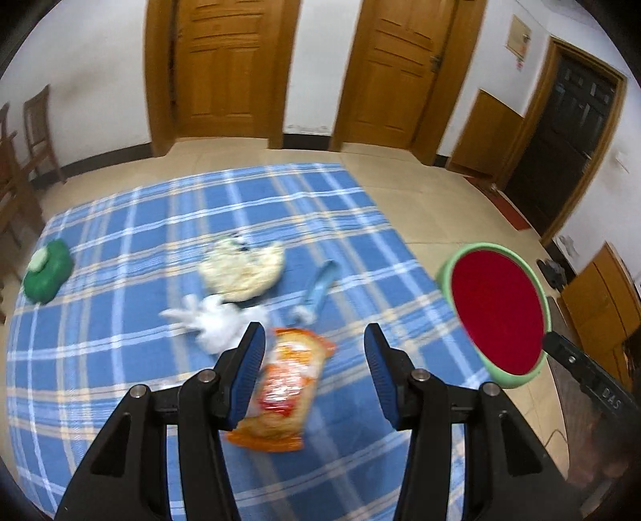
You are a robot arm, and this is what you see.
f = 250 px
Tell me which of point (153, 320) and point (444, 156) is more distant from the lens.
Point (444, 156)

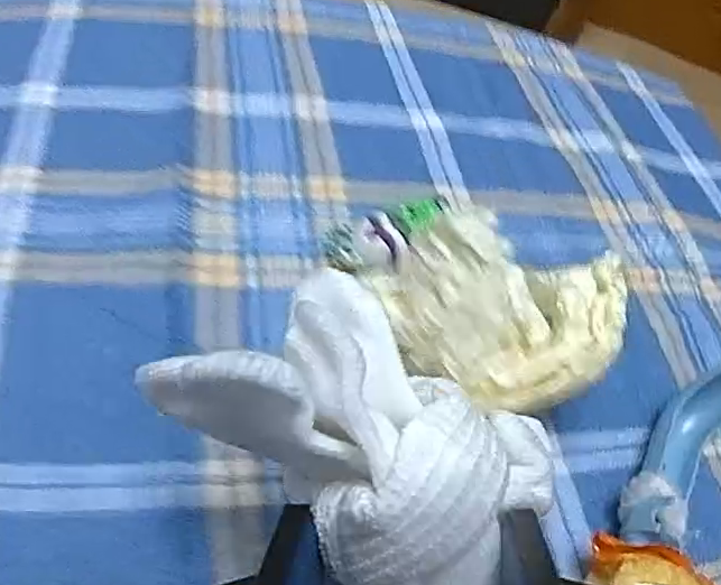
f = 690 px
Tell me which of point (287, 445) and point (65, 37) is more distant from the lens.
Point (65, 37)

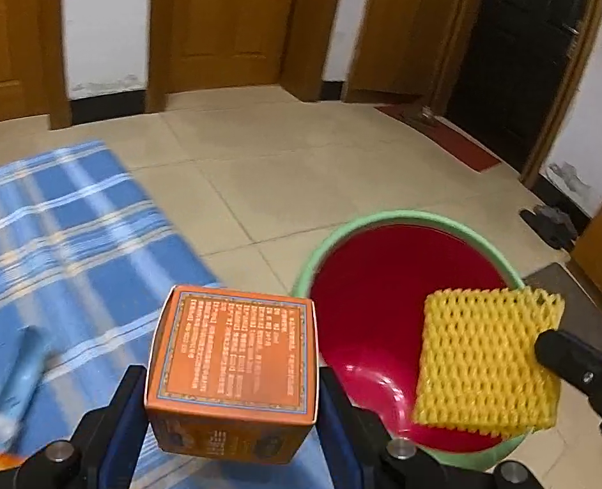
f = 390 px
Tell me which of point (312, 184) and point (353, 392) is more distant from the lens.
Point (312, 184)

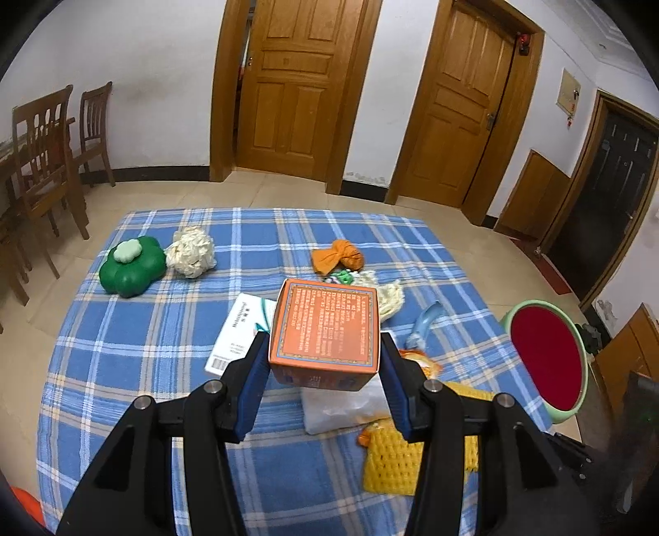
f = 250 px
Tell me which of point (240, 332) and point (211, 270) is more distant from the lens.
Point (211, 270)

